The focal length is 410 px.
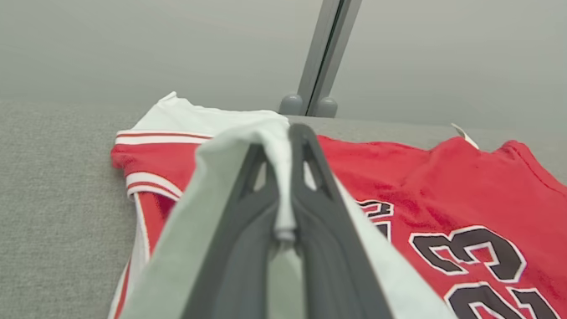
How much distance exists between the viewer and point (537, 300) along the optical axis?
278 millimetres

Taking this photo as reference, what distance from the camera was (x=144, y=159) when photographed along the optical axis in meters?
0.296

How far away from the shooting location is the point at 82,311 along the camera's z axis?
21.8cm

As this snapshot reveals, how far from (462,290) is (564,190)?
0.215 metres

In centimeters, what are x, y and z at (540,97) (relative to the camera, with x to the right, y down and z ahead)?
(56.3, -13.5, 86.7)

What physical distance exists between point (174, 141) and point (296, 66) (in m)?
0.428

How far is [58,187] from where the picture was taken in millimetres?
284

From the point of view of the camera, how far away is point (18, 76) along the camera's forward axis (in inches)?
24.58

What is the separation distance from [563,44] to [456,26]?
0.262 m

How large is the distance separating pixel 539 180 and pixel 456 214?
0.155 metres

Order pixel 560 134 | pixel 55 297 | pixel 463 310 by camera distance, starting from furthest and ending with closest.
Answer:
pixel 560 134
pixel 463 310
pixel 55 297

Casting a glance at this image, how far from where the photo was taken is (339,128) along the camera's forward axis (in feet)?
1.458

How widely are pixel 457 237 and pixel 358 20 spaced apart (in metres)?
0.471

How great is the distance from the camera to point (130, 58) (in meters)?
0.640

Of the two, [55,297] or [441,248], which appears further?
[441,248]

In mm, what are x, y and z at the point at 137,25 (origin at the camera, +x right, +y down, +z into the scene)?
(-222, -204, 609)

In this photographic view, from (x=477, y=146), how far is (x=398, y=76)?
0.330 metres

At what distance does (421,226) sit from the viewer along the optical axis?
1.020 ft

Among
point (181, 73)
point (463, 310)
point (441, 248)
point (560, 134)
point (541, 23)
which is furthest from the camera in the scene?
point (560, 134)

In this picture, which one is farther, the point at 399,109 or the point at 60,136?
the point at 399,109

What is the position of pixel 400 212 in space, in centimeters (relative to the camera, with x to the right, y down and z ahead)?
(8.9, 3.9, 31.5)

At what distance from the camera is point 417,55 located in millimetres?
745

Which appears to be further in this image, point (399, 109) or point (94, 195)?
point (399, 109)
